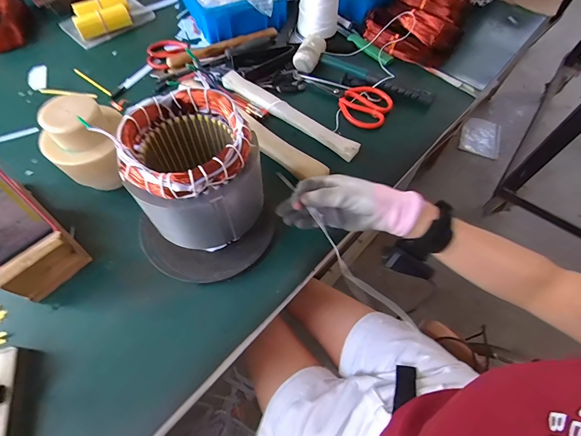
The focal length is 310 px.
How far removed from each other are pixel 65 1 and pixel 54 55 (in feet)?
0.56

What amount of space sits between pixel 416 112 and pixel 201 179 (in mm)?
474

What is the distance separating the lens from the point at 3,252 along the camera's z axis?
404 mm

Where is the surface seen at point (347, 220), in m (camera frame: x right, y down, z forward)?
(0.076, 0.004, 0.414)

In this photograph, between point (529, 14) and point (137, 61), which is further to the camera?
point (529, 14)

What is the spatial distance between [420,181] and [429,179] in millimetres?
40

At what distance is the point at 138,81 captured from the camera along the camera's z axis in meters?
0.61

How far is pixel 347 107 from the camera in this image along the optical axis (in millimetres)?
590

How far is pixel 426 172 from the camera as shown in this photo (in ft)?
4.93

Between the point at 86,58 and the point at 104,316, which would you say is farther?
the point at 86,58

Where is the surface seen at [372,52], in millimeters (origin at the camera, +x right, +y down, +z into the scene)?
(179, -360, 675)

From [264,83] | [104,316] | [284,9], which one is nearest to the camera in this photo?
[104,316]

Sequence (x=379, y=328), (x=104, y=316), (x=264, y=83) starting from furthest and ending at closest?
(x=264, y=83)
(x=379, y=328)
(x=104, y=316)

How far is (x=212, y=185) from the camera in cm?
33.1

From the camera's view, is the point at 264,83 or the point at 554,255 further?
the point at 554,255

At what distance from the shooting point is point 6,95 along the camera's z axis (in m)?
0.59

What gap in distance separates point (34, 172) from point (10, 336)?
0.26 meters

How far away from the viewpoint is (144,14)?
70.4 centimetres

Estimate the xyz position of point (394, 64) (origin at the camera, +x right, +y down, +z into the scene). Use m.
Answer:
(0.222, -0.328, 0.660)

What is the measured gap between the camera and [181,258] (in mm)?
433

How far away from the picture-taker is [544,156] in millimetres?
1025

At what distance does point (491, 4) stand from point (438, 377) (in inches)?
34.75

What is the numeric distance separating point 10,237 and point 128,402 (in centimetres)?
26.5
